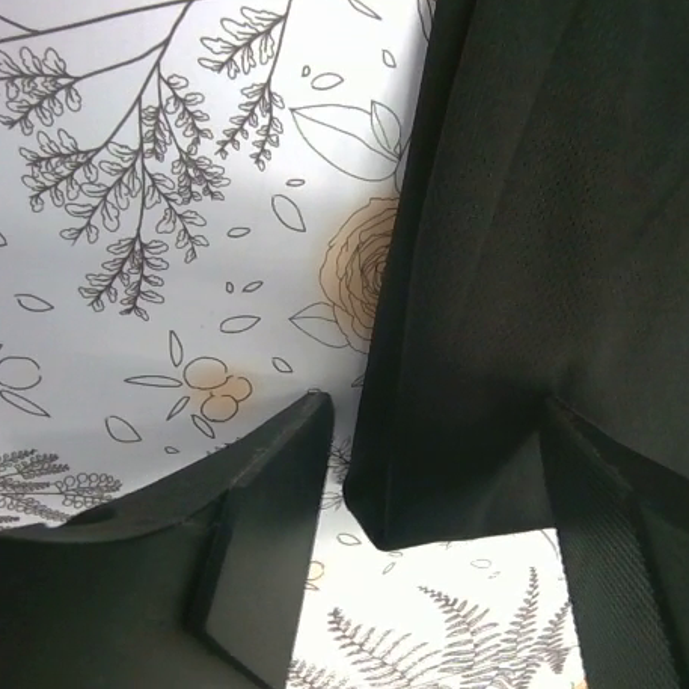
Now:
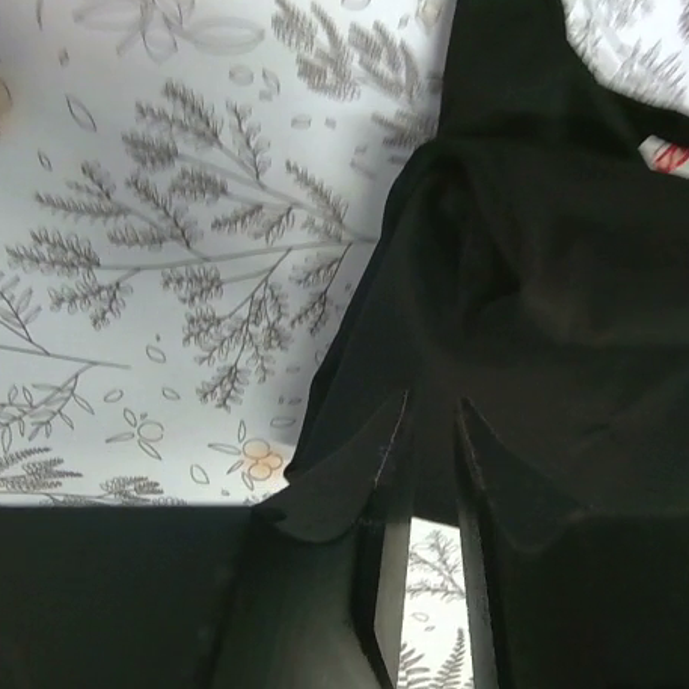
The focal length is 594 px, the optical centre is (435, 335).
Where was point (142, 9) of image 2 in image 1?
out of view
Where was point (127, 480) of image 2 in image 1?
[0, 460]
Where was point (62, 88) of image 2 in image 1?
out of view
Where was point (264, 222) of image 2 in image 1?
out of view
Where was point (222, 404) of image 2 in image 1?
[131, 308]
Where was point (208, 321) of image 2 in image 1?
[69, 160]
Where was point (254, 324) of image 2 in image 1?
[154, 158]
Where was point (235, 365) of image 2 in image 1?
[139, 236]
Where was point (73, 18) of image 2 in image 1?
out of view
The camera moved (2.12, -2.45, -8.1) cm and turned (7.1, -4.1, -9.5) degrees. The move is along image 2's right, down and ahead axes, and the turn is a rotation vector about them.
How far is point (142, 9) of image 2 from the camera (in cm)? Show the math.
Same point in image 1: out of view, so can't triangulate
Depth ≈ 16.5 cm
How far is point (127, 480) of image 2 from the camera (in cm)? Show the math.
Same point in image 1: (0, 460)
Lens distortion: too large to triangulate
Depth ≈ 21.1 cm
